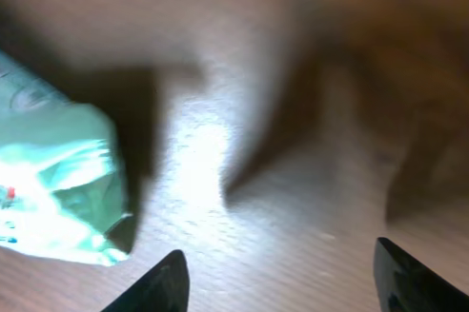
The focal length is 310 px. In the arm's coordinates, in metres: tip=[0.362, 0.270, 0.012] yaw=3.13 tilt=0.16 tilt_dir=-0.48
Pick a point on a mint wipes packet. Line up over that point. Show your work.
Mint wipes packet: pixel (48, 195)
Spot straight below the gripper: (278, 233)
Gap right in the image ≈ -0.066 m
Gap up in the image ≈ 0.023 m
Image right, in the arm's axes = (cos(yaw), sin(yaw)) = (cos(3.13), sin(3.13)) = (-1.000, 0.012)
Image up, in the arm's axes = (-sin(yaw), cos(yaw)) = (-0.012, -1.000)
Move = gap right · image right + gap up · image up = -0.066 · (-1.000, 0.012) + 0.023 · (-0.012, -1.000) = (0.066, -0.024) m
New position = tip + move = (0.362, 0.270) + (0.066, -0.024) = (0.428, 0.246) m
Distance to move = √(0.066² + (-0.024)²) = 0.070 m
Lined up already (within 0.02 m)? 0.070 ≥ 0.02, so no
